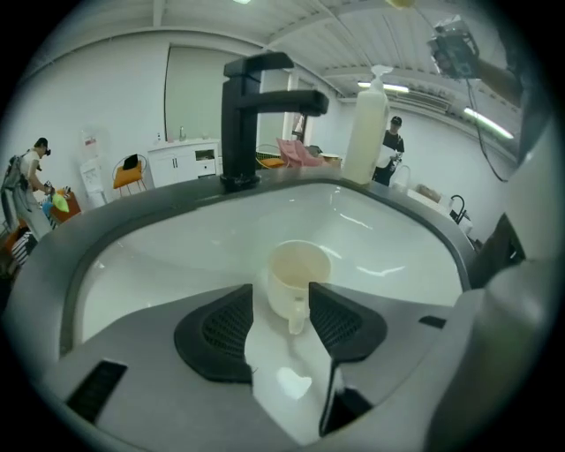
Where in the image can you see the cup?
(296, 276)

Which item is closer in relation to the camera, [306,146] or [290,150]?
[290,150]

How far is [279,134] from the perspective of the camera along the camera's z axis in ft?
9.561

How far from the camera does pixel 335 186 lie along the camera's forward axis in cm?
31.1

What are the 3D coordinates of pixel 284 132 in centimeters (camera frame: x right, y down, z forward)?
(10.6, -218.5, 293.0)

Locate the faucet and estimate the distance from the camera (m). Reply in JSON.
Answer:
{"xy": [252, 114], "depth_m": 0.163}

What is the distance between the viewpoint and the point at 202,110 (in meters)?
1.687

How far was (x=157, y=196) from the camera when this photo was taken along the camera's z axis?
15.9cm

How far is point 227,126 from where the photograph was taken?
166 millimetres

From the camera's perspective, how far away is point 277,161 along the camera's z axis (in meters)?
1.851

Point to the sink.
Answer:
(177,238)

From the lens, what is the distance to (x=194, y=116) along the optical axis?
1.657 meters

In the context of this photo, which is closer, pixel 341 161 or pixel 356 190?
pixel 356 190

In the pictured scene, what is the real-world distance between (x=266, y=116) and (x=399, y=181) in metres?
3.834

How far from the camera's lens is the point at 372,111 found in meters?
0.205

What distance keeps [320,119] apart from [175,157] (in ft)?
12.507

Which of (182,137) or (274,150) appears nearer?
(182,137)

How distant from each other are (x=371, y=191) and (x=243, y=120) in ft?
0.984

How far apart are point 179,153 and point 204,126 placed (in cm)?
87.3

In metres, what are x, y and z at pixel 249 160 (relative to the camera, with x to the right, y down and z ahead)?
(-0.050, -0.097, 0.198)
